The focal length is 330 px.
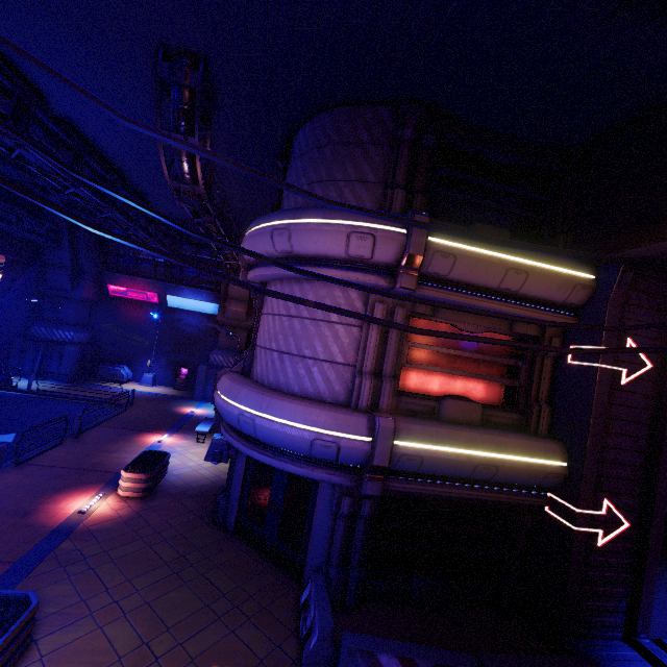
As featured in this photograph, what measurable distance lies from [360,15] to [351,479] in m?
9.72

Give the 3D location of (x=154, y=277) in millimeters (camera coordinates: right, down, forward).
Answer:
(-15082, -4705, 28141)

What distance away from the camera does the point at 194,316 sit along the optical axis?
96.8ft

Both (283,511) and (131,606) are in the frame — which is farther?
(283,511)

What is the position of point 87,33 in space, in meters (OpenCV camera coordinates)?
(-6.11, -7.43, 8.27)

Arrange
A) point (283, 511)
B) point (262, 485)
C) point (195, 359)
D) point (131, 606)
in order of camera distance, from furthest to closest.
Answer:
point (195, 359), point (262, 485), point (283, 511), point (131, 606)

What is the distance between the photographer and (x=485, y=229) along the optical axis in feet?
28.7

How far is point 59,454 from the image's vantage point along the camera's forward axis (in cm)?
1318

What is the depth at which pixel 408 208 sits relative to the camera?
27.2 feet

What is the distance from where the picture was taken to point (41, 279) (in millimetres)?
24688

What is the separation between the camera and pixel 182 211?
68.0 ft

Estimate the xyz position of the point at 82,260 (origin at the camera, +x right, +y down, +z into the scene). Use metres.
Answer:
(-18.61, -5.46, 24.77)

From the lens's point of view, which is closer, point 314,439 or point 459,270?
point 314,439

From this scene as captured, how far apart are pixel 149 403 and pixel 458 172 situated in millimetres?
22884

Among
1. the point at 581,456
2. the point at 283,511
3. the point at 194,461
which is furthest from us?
the point at 194,461

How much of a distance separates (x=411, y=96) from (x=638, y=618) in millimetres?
13957

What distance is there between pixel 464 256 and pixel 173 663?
9872 millimetres

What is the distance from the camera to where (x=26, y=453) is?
13.2 meters

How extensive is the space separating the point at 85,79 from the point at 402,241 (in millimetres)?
10835

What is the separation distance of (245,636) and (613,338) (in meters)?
10.4

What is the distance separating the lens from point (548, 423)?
28.9ft

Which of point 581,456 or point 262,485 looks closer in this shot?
point 581,456

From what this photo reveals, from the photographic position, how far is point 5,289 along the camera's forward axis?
26.2 meters
